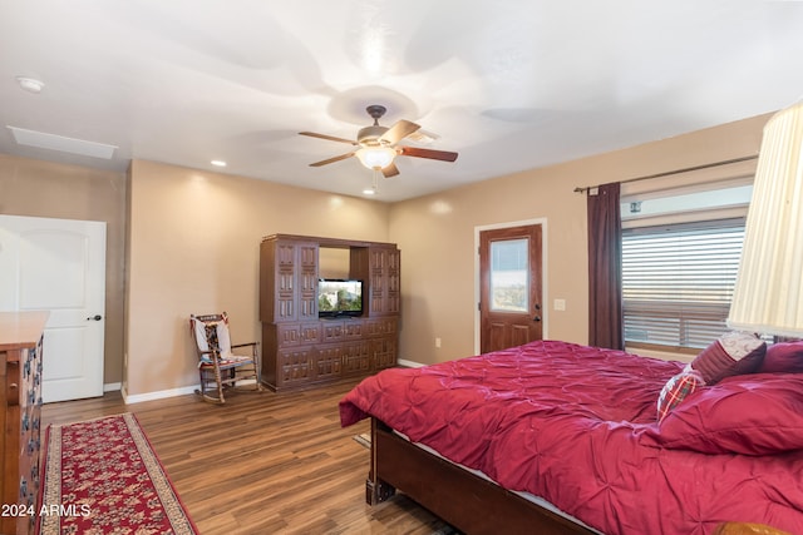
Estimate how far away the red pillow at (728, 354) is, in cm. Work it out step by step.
Edge pixels: (690, 367), (766, 344)
Real size ≈ 36.3 cm
Apparent size = √((766 − 690)² + (367 − 344)²) = 79 px
Focal length ≈ 390 px
Distance from the camera = focal length × real size ÷ apparent size = 390 × 36.3 ÷ 79 = 179.2 cm
